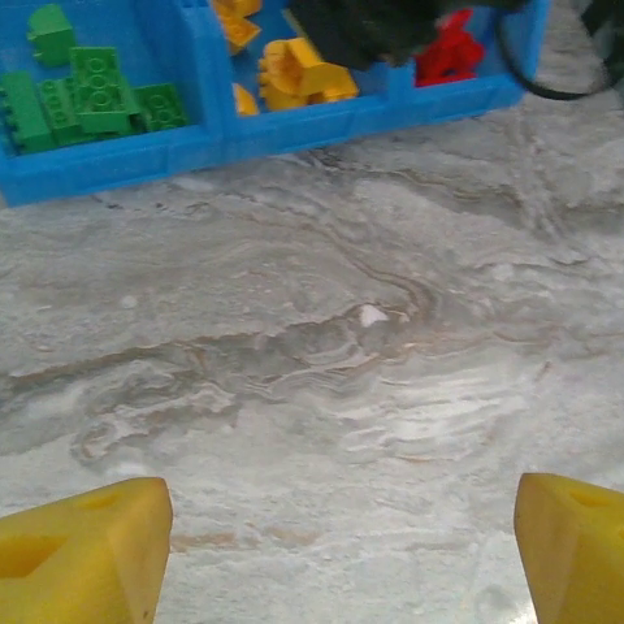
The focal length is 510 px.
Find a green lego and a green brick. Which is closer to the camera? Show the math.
Green lego: pixel (51, 35), depth ≈ 40.4 cm
Green brick: pixel (25, 120), depth ≈ 36.3 cm
Comparison: 36.3 < 40.4
Closer to the camera: green brick
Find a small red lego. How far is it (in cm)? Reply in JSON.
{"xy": [453, 57], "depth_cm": 48.7}
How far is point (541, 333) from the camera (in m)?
0.430
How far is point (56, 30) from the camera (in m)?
0.403
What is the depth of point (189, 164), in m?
0.384
